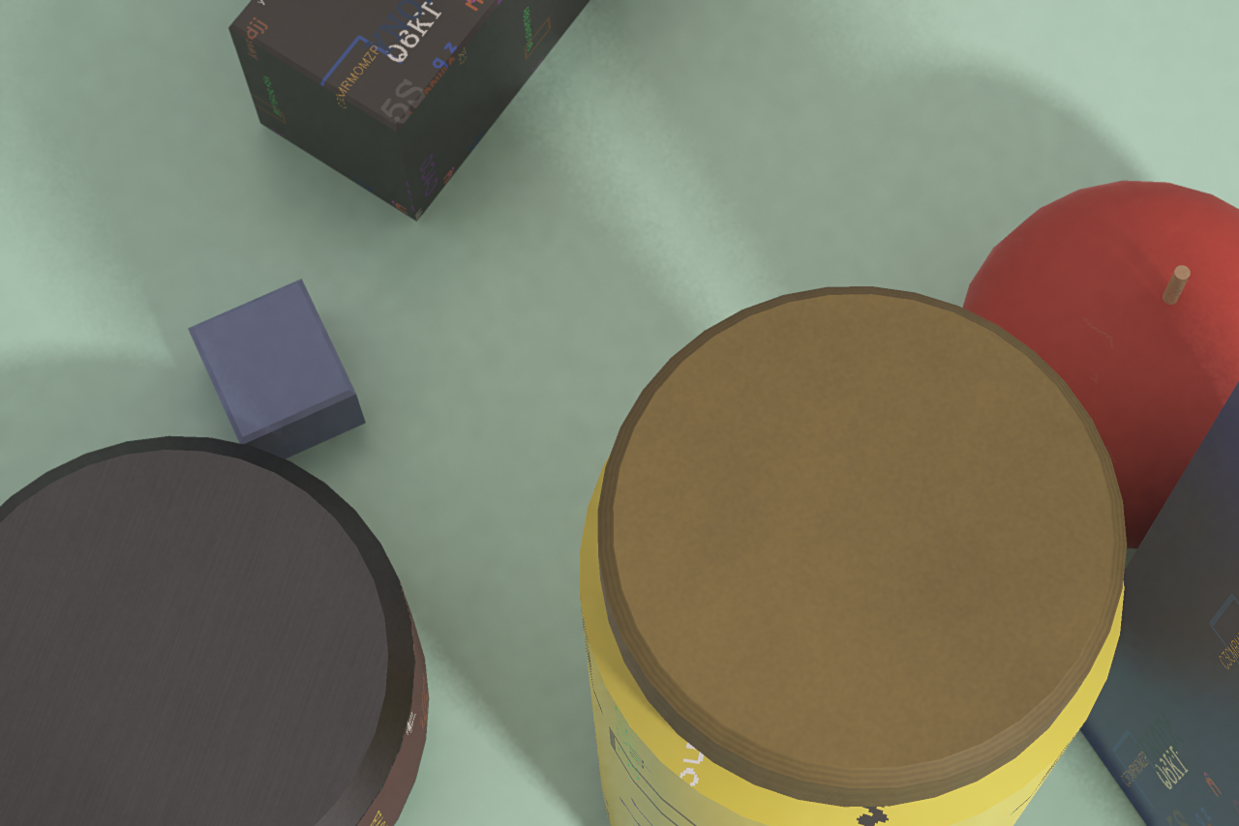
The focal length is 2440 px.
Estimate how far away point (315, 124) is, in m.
0.462
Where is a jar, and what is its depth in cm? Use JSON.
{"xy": [848, 572], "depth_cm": 29.8}
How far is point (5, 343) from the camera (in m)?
0.466
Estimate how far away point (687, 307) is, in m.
0.467
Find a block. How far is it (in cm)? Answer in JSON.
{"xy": [278, 372], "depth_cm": 44.5}
